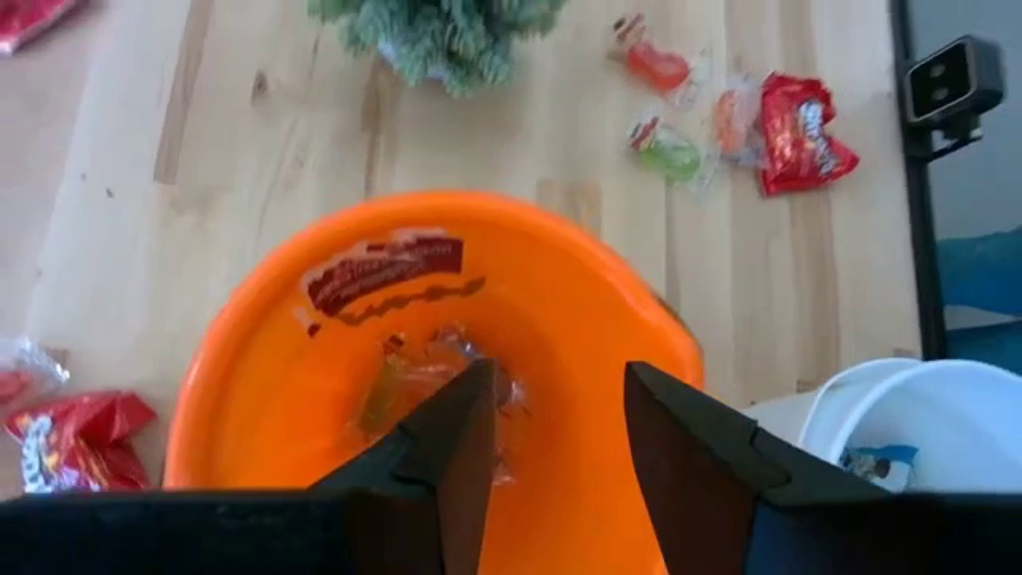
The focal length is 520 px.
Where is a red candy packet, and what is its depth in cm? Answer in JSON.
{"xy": [810, 158], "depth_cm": 34.5}
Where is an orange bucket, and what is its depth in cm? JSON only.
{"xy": [513, 277], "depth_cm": 21.7}
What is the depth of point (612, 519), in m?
0.195
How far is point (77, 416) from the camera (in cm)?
24.0
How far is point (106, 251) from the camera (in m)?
0.276
